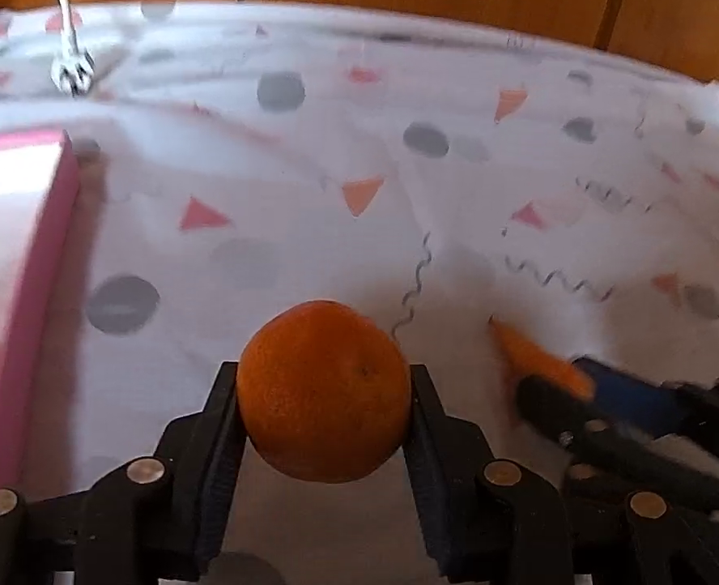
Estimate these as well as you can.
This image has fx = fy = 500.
1. Is the surface at <81, 209> less than 11 centimeters away from where the picture was taken?
A) No
B) Yes
A
2. Quick one: the surface at <357, 241> nearer the lens than the surface at <691, 233>?
A) Yes
B) No
A
3. I want to know how far the surface at <509, 48> is from the camera.
A) 43 centimeters
B) 29 centimeters
A
4. quick q: the surface at <184, 300> under 9 centimeters from the cam?
A) No
B) Yes
A
5. distance from the surface at <357, 241> to the surface at <184, 300>?
A) 15 centimeters
B) 9 centimeters
B
6. Could you estimate how far the surface at <242, 224> is from the camera?
A) 23 centimeters
B) 15 centimeters
C) 7 centimeters
D) 11 centimeters
A
